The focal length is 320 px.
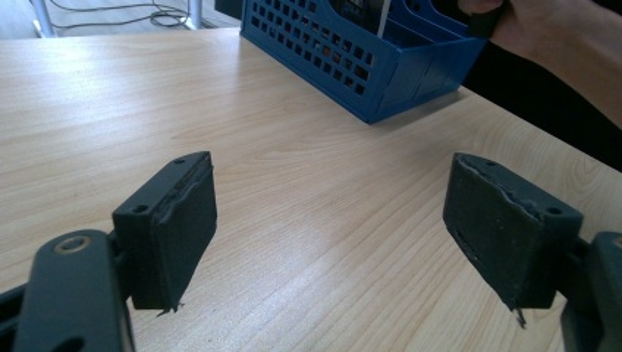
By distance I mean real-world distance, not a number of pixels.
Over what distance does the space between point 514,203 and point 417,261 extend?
0.175 meters

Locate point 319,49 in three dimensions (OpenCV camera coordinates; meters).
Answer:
(0.010, -0.153, 0.382)

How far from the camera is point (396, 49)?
0.315 m

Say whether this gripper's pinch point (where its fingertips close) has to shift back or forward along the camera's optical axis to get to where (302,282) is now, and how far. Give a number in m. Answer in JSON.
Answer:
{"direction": "forward", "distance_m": 0.094}

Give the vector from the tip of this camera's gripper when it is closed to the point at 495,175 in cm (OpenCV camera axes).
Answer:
(4.4, 0.4, -2.4)

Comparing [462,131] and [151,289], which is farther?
[462,131]

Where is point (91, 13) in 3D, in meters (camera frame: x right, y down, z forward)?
(-1.189, -0.880, 1.712)

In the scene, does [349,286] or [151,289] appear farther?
[349,286]

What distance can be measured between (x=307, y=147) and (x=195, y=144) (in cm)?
10.1

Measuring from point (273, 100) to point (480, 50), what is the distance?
1.092 ft

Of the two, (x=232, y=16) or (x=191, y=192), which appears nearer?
(x=191, y=192)

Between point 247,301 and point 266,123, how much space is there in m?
0.184

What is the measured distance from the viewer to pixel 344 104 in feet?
1.250

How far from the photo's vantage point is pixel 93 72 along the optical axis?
1.026ft

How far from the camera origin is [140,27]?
1.738 m

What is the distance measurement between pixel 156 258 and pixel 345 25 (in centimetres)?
33.9

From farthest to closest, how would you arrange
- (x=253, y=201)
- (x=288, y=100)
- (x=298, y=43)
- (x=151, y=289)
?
(x=298, y=43) → (x=288, y=100) → (x=253, y=201) → (x=151, y=289)

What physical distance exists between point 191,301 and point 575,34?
341 mm

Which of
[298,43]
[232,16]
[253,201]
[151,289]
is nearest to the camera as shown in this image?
[151,289]

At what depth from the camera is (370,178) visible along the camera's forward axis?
0.972 feet

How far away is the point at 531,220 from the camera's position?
0.069 metres

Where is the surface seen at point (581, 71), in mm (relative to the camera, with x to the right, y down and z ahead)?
(223, -87, 260)

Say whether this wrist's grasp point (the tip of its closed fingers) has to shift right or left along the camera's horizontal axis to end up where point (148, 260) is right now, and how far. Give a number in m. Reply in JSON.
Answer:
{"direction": "left", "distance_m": 0.041}

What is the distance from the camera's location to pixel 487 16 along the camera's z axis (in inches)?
11.23

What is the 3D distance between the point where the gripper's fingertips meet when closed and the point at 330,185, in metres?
0.168

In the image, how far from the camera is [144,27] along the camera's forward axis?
1749 mm

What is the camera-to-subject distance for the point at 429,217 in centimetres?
27.4
